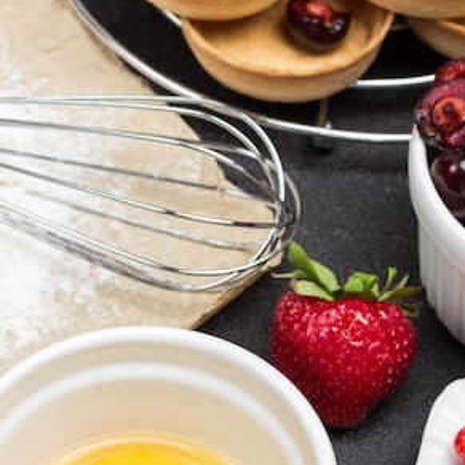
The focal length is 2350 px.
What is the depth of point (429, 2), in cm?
70.8
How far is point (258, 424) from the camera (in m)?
0.583
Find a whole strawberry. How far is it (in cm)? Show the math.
Pixel: (342, 337)
Endpoints: (296, 243), (365, 416)
Size in pixels = sqrt((365 - 296)^2 + (416 - 243)^2) = 186 px
Real size ≈ 5.0 cm
Distance = focal length * real size / size in pixels = 2350 * 5.0 / 186 = 63.2 cm
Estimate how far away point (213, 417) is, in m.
0.591
